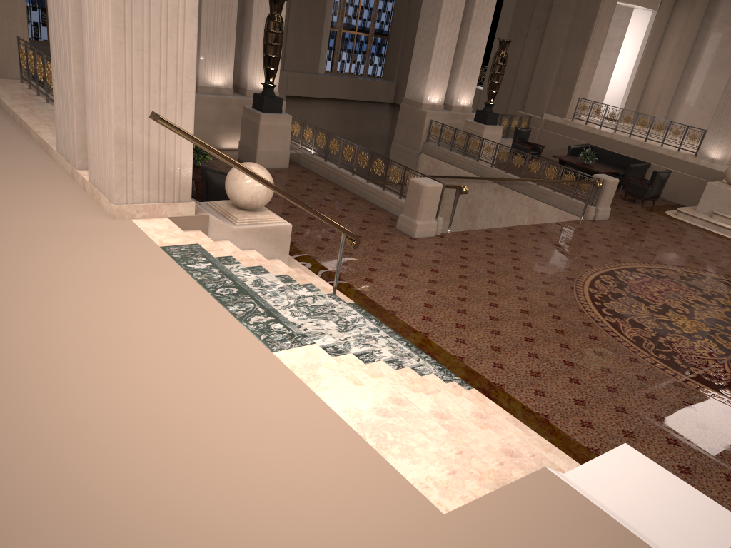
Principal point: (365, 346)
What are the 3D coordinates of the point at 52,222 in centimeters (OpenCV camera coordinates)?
(-255, -101, 513)

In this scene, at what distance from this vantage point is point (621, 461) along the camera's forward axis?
12.4 feet

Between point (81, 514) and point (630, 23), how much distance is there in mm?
22203

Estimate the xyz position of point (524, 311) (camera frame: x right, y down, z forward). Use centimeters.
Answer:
(195, -43, 772)

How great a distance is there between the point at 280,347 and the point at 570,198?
10.2 metres

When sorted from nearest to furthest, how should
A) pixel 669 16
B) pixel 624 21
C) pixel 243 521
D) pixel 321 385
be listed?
1. pixel 243 521
2. pixel 321 385
3. pixel 669 16
4. pixel 624 21

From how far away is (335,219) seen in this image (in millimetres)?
9670

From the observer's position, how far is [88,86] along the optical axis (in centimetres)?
537

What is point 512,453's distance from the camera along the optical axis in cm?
408

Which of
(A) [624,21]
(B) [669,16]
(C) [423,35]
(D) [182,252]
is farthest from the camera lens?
(A) [624,21]

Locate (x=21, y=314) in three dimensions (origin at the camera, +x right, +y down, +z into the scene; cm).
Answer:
(-208, -19, 380)

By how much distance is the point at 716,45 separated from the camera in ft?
63.6

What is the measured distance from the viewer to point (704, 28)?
19.5 meters

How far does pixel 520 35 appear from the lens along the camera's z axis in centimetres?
1838

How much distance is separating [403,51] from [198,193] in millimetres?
15868

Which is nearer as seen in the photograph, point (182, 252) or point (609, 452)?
point (609, 452)

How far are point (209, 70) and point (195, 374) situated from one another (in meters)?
9.99

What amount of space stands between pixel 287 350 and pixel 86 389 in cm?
120

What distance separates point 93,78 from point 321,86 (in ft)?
54.3

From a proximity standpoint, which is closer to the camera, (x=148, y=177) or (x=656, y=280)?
(x=148, y=177)

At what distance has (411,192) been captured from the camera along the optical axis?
30.9ft

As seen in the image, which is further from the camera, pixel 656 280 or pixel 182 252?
pixel 656 280

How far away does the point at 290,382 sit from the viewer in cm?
365
